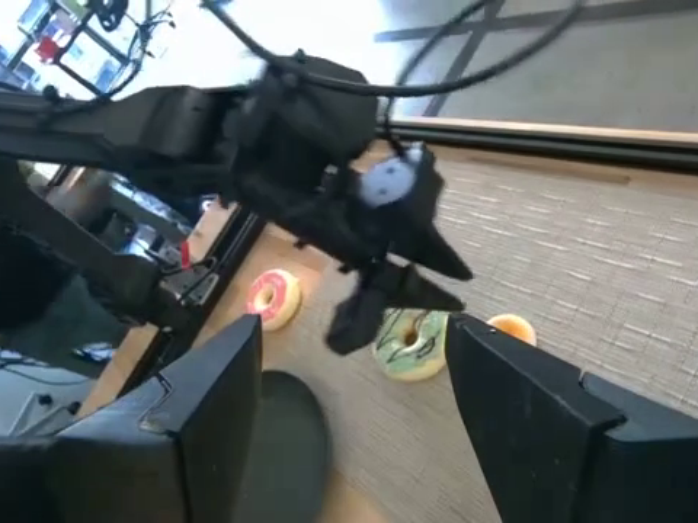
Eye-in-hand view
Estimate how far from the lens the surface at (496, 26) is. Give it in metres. 1.911 m.
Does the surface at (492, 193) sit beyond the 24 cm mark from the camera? Yes.
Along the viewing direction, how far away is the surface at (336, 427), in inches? 19.3 in.
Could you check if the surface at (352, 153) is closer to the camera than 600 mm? Yes.
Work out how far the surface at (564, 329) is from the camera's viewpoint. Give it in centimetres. 40.9 cm.
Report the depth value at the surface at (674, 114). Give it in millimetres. 1319 mm.
